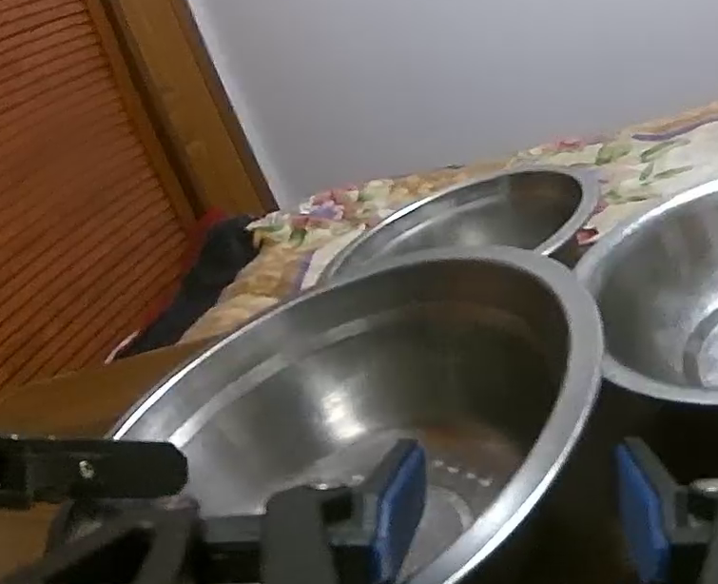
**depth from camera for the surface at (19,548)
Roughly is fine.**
It's about 1 ft away.

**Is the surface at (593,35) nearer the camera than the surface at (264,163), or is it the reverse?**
The surface at (593,35) is nearer.

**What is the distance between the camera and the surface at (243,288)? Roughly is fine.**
4 ft from the camera.

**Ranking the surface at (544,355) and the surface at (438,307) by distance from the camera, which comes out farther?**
I'd go with the surface at (438,307).

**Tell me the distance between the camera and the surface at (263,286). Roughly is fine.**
Its depth is about 4 ft.

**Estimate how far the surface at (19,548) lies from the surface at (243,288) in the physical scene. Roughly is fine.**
About 3 ft, straight-line.

